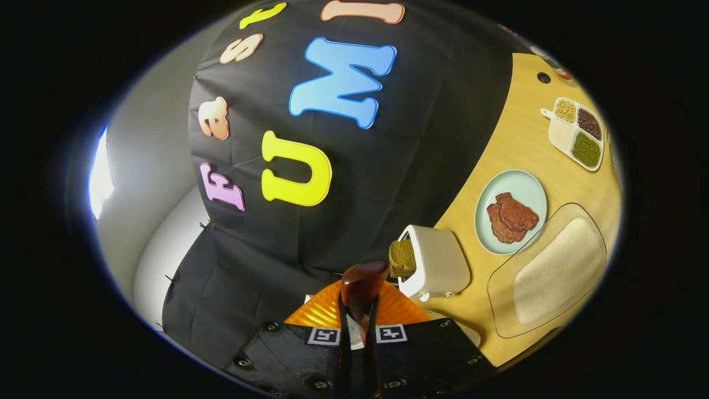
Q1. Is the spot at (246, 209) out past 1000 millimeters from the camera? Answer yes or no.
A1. no

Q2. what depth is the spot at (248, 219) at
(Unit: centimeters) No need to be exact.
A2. 82 centimeters

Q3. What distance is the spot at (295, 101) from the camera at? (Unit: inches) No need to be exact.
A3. 19 inches

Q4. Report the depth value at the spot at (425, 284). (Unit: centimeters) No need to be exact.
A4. 32 centimeters

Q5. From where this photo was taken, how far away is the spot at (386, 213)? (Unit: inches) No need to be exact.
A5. 27 inches

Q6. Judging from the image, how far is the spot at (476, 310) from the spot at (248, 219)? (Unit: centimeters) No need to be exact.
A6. 104 centimeters

